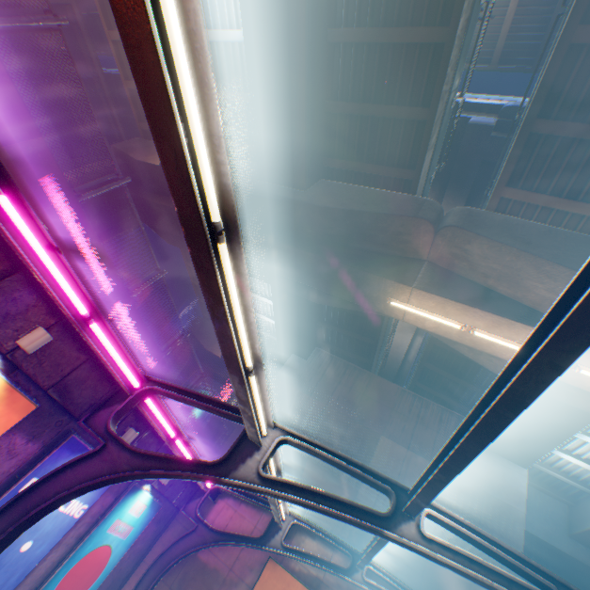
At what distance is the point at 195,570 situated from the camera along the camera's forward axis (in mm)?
11042

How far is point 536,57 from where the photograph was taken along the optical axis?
56.1 feet

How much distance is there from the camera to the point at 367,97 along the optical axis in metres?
9.53

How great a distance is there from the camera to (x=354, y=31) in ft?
27.5

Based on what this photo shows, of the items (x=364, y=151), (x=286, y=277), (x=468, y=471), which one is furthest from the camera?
(x=468, y=471)

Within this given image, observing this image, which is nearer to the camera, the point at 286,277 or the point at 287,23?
the point at 287,23

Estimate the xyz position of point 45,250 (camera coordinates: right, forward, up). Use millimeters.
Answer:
(-3610, 4386, 637)

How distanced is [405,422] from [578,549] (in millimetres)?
9568

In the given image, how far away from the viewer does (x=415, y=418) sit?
14965 mm

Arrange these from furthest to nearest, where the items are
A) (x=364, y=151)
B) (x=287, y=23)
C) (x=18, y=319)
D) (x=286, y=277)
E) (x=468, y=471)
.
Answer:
(x=468, y=471) > (x=286, y=277) > (x=364, y=151) > (x=287, y=23) > (x=18, y=319)

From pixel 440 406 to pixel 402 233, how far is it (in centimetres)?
1043

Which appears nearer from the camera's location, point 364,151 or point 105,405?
point 105,405

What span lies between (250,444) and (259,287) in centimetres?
1324

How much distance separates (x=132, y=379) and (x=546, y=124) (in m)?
11.6

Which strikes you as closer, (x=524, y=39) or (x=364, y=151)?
(x=364, y=151)

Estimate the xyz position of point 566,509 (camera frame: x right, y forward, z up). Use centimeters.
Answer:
(1363, 1500, -1079)

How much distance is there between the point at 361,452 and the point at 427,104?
13846 mm

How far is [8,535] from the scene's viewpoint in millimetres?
4894

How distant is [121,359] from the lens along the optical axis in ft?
19.9

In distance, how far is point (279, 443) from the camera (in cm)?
590

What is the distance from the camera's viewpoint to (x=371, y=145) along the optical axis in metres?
10.4

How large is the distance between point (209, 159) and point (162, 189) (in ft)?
43.0

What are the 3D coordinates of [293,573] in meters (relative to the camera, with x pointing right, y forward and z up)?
(-0.06, 10.90, -10.14)
